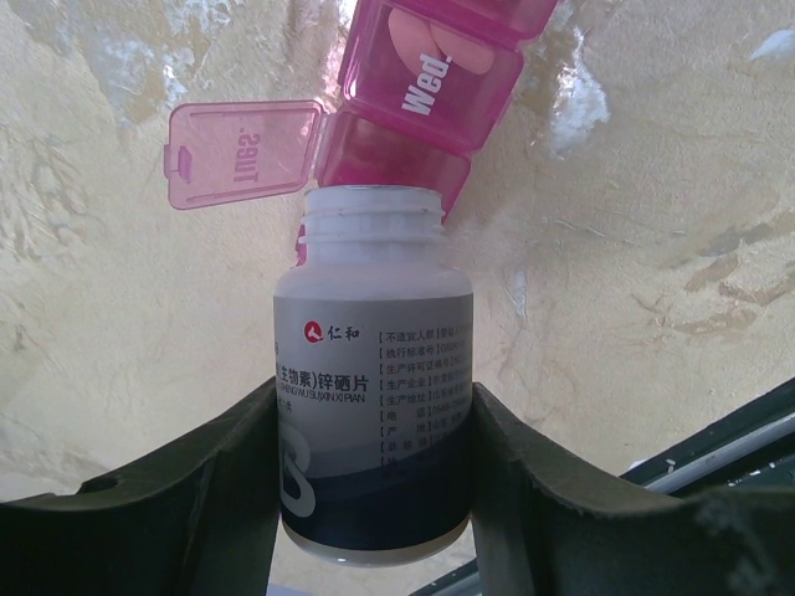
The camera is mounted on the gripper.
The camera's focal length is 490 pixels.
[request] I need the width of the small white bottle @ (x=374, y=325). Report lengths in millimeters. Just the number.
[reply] 46
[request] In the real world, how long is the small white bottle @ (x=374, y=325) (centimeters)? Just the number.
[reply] 8.5
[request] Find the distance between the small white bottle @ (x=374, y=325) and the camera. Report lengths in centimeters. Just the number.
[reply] 10.2
